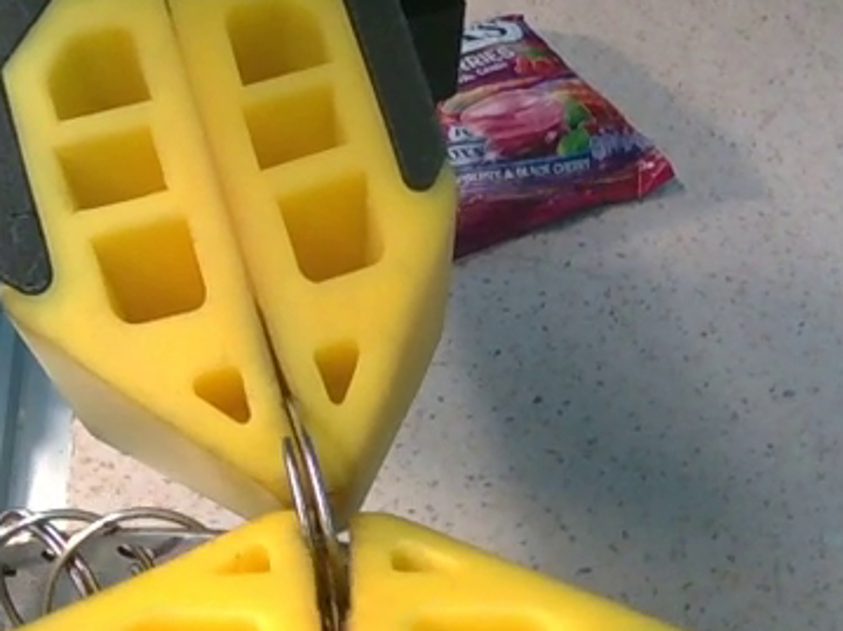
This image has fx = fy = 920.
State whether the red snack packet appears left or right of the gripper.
To reach the red snack packet, the hand has to go right.
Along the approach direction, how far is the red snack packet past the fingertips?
Along the gripper's pointing direction, the red snack packet lies ahead of the fingertips by 35 cm.
